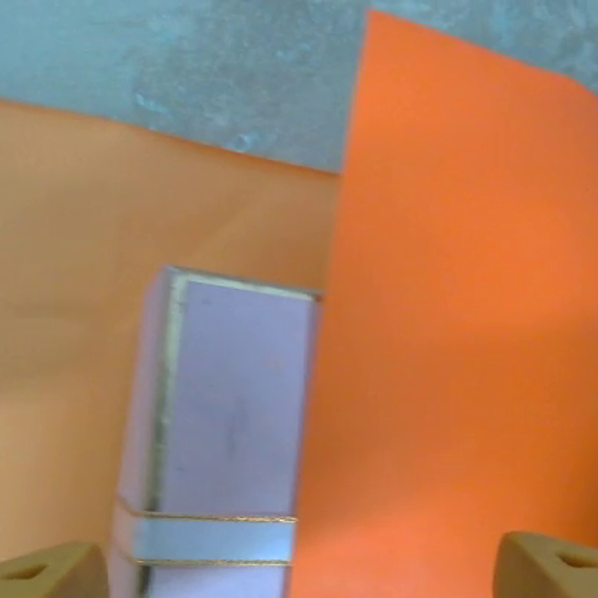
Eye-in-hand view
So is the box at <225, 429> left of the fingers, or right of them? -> left
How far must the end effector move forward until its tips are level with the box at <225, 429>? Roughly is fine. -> 3 centimetres
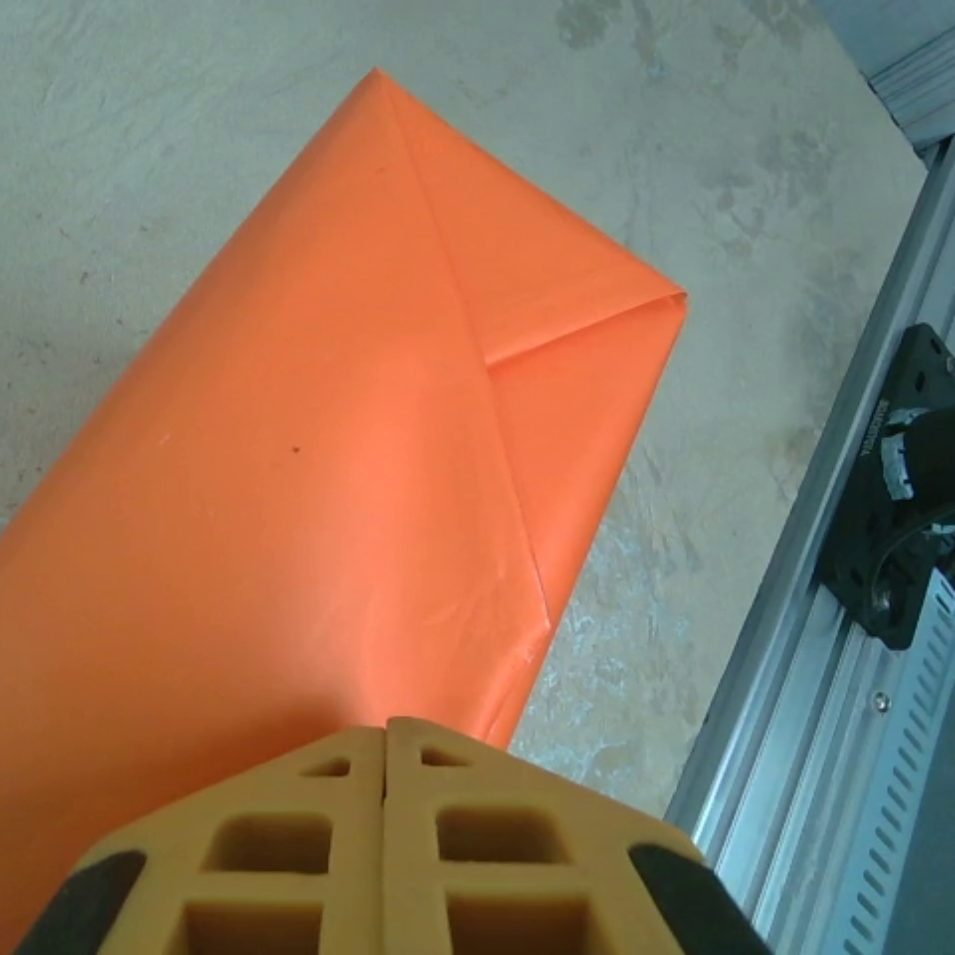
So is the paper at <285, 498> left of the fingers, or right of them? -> left
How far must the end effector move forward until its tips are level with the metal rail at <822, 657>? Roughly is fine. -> 23 centimetres
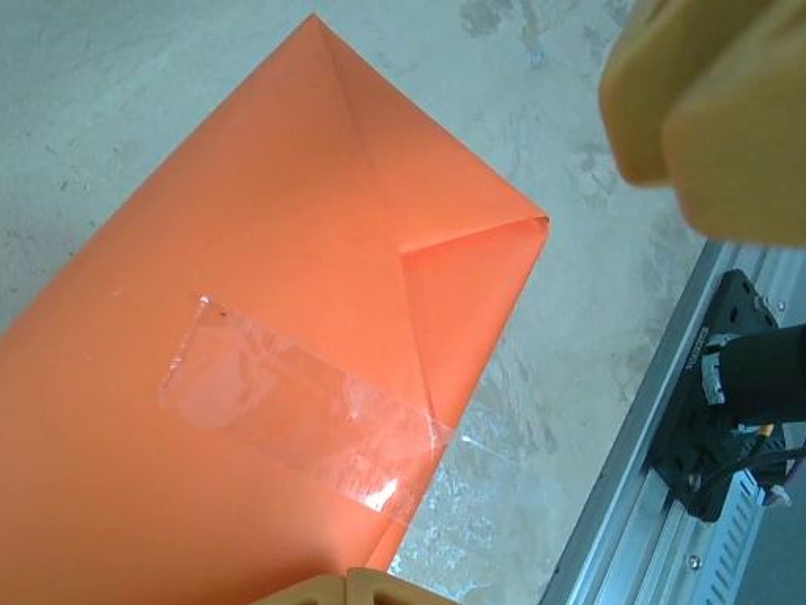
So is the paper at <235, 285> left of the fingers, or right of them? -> left
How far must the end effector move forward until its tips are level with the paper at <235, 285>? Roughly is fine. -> 2 centimetres
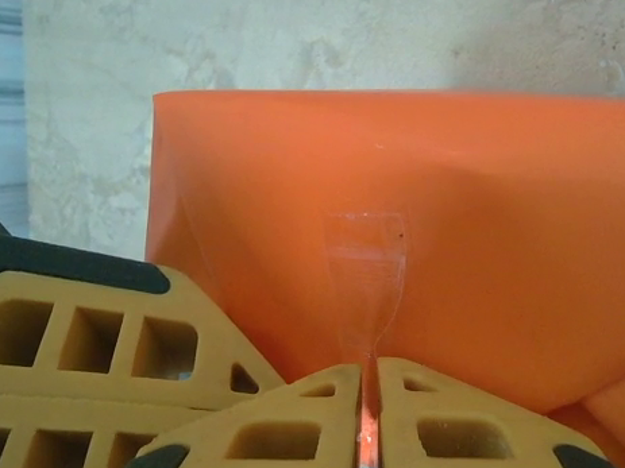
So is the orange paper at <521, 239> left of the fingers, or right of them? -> right
